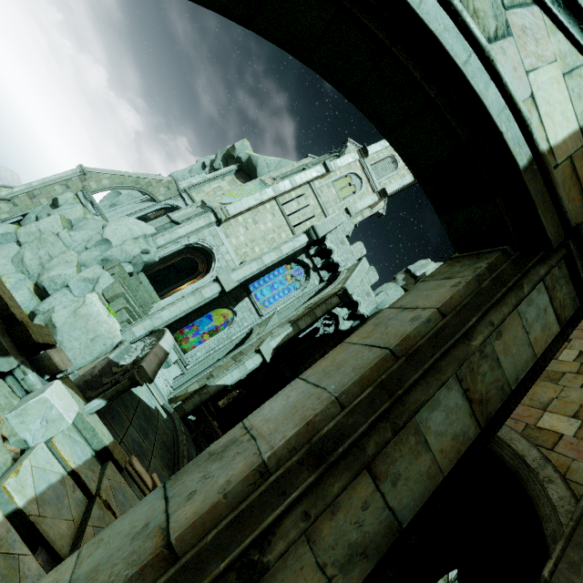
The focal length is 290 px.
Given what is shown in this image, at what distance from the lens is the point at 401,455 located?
1489mm

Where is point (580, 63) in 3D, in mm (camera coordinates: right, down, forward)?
(2548, -2011, 2568)

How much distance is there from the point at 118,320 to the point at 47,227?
8.30m

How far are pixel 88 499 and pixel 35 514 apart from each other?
40.8 inches

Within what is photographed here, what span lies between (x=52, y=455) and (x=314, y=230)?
49.6 feet

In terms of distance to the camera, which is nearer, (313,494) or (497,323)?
(313,494)

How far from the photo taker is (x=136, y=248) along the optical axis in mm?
17094

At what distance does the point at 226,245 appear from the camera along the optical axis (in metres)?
20.6

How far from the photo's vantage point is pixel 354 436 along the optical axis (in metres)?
1.43

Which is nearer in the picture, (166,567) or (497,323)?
(166,567)

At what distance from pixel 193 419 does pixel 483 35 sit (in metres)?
20.1

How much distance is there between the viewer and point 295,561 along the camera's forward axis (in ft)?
4.02

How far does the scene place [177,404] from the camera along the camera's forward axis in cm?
1356

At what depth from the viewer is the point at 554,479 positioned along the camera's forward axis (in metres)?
4.29

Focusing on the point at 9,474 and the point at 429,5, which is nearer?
the point at 429,5

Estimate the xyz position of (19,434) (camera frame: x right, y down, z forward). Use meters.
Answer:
(-3.29, 1.72, 3.52)

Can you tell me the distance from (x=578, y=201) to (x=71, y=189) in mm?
26826

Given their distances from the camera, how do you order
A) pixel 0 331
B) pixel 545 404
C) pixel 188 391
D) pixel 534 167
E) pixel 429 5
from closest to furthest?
pixel 429 5, pixel 534 167, pixel 0 331, pixel 545 404, pixel 188 391

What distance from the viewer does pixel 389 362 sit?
1.69 meters

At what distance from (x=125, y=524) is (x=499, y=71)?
11.4 feet

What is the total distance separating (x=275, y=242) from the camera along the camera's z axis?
2255cm

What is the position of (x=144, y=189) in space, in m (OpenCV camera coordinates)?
(-12.15, -8.39, 24.08)

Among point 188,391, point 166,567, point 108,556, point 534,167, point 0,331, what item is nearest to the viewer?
point 166,567
